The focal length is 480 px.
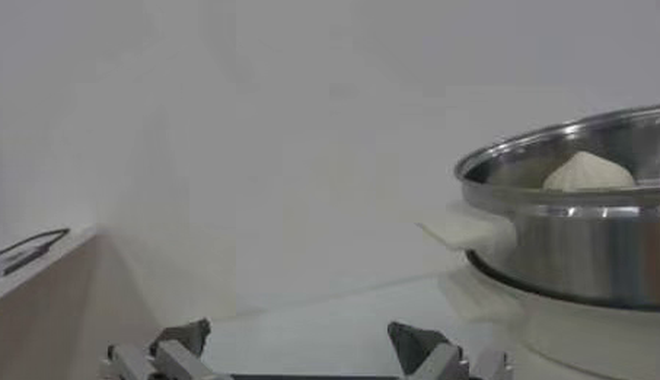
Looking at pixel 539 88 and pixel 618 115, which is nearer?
pixel 618 115

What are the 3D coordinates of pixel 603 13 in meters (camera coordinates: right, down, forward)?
(0.363, -0.234, 0.685)

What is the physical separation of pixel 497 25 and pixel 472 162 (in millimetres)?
315

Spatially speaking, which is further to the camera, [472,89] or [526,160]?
[472,89]

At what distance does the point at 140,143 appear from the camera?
708 millimetres

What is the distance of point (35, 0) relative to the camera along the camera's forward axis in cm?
66.8

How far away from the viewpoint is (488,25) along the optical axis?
27.06 inches

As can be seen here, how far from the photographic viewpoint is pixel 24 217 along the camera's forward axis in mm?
725

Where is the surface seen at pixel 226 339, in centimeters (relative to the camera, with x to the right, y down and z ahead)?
(-15.4, 22.2, 68.9)

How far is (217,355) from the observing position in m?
0.652

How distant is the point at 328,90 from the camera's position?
0.700 meters

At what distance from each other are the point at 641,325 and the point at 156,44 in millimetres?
651

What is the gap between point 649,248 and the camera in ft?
0.931

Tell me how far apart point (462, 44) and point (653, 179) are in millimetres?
306

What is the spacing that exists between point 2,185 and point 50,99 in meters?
0.164

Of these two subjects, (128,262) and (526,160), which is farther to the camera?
(128,262)

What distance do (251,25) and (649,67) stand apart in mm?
547

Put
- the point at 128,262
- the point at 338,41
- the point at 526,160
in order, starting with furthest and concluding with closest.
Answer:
the point at 128,262
the point at 338,41
the point at 526,160

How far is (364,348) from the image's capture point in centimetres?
59.1

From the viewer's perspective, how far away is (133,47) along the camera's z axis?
0.682 metres

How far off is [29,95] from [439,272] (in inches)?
26.81

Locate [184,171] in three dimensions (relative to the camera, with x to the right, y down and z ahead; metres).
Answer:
(-0.223, -0.029, 0.717)

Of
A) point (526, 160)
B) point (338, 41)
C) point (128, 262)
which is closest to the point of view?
point (526, 160)
